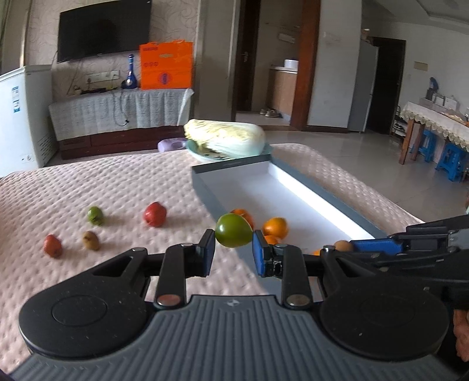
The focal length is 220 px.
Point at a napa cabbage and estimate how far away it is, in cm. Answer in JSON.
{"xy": [226, 138], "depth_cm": 48.6}
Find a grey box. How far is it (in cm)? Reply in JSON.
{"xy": [205, 188], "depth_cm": 32.6}
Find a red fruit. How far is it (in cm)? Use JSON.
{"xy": [154, 214], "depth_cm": 29.0}
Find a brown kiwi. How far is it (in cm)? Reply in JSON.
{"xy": [90, 240], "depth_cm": 23.5}
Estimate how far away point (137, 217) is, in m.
0.32
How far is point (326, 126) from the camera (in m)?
2.81
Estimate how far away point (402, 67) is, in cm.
283.2
